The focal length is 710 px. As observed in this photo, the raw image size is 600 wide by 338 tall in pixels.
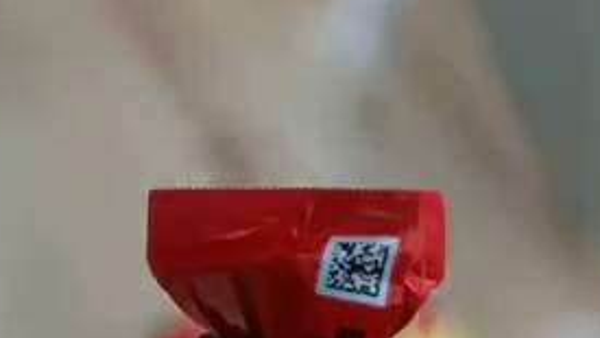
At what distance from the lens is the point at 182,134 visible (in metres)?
0.271

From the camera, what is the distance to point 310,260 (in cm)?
8.3

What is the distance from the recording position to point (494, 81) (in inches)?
13.22

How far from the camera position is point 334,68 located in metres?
0.310

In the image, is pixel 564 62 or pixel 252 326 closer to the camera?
pixel 252 326

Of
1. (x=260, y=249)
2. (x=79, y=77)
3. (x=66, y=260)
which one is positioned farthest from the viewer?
(x=79, y=77)

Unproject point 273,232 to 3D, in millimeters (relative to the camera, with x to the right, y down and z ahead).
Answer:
(-3, 8, 85)

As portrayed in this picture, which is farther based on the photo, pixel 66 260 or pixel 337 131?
pixel 337 131

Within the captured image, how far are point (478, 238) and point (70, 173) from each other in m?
0.159

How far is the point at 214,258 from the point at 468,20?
11.45 inches

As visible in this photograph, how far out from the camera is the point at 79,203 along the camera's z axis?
0.242 m

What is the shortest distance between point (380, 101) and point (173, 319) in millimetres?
134

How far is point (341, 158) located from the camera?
0.287 metres

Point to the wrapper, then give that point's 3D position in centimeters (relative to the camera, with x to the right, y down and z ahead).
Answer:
(300, 262), at (0.0, 1.1, 8.3)

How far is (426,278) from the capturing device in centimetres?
8.3

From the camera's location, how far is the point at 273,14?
31.6 centimetres

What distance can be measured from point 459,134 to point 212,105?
107 millimetres

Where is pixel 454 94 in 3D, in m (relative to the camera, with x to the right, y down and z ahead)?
(0.067, -0.032, 0.324)
